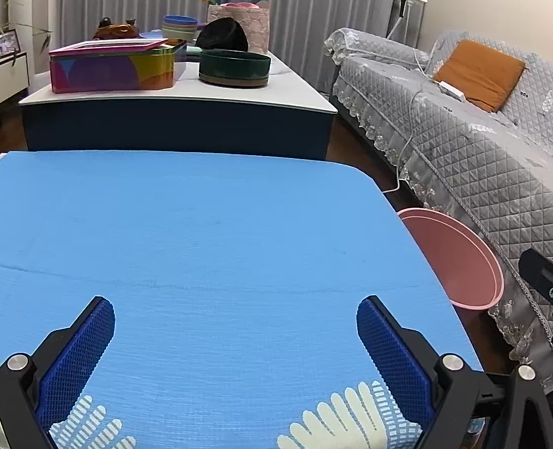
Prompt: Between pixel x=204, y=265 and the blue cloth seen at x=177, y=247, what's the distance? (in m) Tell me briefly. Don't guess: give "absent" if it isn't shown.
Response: Estimated: 0.041 metres.

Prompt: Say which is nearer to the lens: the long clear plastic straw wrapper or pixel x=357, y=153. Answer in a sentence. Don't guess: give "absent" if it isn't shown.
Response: absent

